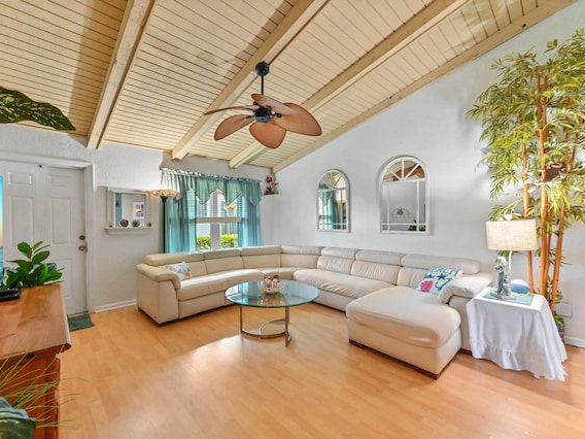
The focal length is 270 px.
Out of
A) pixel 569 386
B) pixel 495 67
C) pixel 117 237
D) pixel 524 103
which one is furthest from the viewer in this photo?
pixel 117 237

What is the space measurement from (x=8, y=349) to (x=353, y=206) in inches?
160

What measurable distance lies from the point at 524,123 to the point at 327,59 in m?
1.99

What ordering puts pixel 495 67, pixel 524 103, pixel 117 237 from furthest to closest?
pixel 117 237 > pixel 495 67 > pixel 524 103

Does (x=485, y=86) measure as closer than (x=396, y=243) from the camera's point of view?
Yes

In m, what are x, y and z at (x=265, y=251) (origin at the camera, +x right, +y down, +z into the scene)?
(-0.52, 0.60, 4.92)

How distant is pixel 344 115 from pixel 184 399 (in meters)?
3.98

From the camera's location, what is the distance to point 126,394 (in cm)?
193

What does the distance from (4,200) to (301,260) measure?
13.3ft

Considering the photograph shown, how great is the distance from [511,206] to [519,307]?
41.1 inches

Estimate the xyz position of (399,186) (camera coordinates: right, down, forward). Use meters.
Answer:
(1.53, -0.48, 3.91)

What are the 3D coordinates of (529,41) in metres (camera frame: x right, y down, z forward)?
(2.45, -1.84, 2.85)

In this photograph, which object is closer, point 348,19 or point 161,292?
point 348,19

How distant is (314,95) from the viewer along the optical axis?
11.5 feet

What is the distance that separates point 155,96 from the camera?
9.85 feet

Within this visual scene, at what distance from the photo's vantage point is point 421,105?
3.61 meters

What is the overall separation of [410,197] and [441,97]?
1303 mm

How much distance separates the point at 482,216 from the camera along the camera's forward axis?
319 centimetres

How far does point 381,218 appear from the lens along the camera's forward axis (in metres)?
4.09

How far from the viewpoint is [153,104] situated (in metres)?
3.12

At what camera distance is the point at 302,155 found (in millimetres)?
5074

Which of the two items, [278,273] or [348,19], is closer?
[348,19]

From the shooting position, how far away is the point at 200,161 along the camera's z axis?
15.3ft
